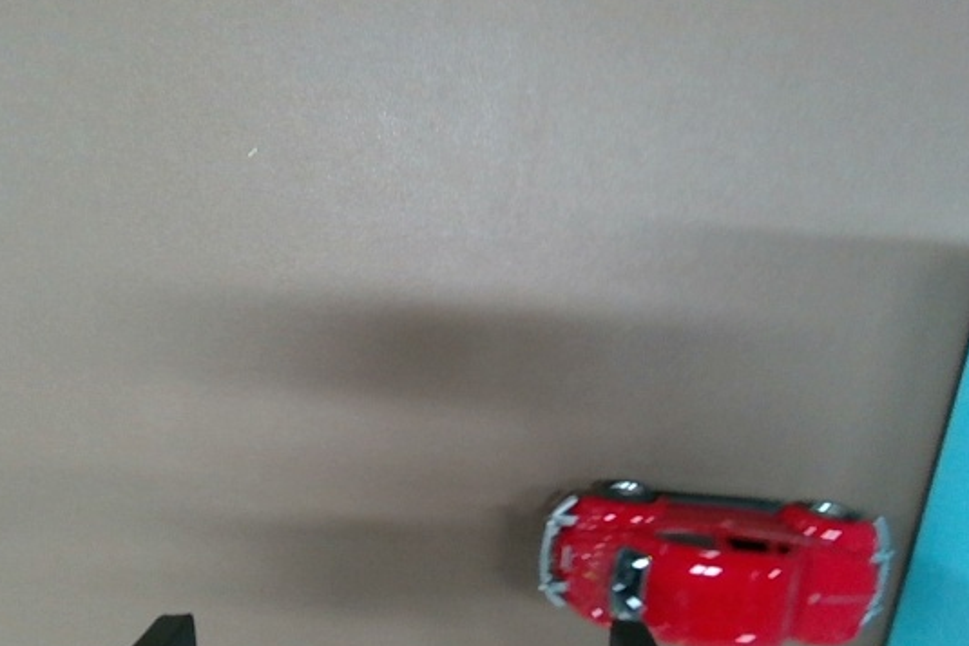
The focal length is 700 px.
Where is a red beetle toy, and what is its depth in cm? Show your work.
Location: (714, 570)
Edge pixels: (539, 551), (885, 590)
Size in pixels = √((885 - 539)² + (590 - 551)²) = 348 px
Real size ≈ 11.1 cm
Depth = focal length · real size / size in pixels = 700 · 11.1 / 348 = 22.3 cm
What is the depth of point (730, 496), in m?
0.246
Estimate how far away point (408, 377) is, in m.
0.240
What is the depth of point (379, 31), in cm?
21.9
